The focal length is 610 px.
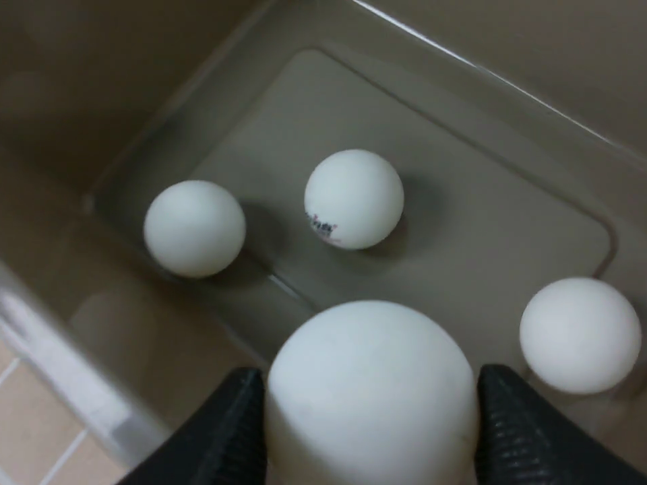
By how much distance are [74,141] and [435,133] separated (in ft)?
0.526

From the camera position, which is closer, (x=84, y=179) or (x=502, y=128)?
(x=502, y=128)

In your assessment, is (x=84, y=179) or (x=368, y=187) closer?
(x=368, y=187)

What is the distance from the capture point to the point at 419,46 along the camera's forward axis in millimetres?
291

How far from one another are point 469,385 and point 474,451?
0.012m

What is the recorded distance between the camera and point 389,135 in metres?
0.277

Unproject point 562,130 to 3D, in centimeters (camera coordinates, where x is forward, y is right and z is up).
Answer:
(26.4, 10.4, 4.9)

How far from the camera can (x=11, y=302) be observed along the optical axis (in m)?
0.181

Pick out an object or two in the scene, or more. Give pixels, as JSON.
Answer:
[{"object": "ball", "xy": [370, 391]}]

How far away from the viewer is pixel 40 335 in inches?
6.88

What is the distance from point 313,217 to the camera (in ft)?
0.783

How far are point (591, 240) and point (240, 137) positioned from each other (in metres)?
0.162

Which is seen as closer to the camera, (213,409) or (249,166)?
(213,409)

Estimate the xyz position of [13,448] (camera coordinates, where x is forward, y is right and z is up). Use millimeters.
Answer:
(260, -129, -86)

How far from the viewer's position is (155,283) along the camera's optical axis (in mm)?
263

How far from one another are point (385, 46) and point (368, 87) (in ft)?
0.078

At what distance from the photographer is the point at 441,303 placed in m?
0.247

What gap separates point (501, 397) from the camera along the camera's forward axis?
0.324ft
